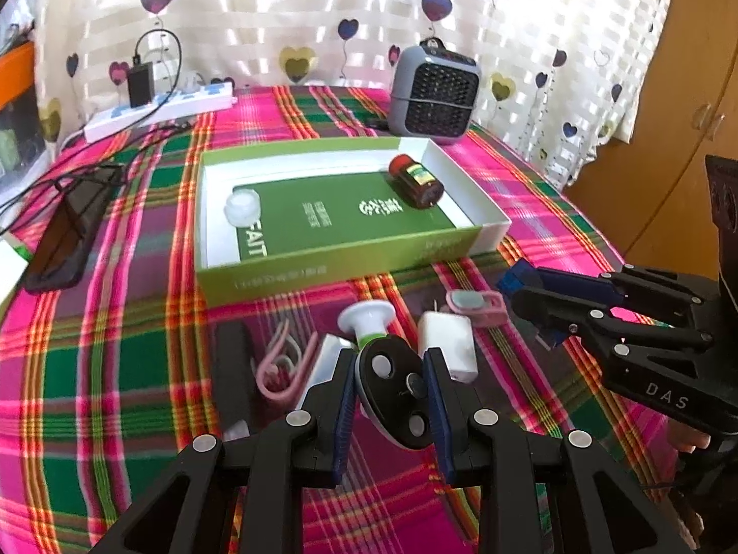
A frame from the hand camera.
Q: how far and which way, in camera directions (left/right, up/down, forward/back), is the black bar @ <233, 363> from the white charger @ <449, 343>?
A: Left 11.0 cm, then down 0.3 cm, then back 4.3 cm.
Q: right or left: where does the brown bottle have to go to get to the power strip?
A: Left.
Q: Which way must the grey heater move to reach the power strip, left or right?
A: Left.
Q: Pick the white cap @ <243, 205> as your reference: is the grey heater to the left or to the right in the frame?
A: Right.
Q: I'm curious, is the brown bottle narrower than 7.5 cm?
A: Yep.
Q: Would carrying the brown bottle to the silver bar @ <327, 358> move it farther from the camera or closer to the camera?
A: Closer.
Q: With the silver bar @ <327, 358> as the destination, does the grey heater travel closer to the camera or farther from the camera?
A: Closer.
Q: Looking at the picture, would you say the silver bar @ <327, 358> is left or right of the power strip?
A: Right.
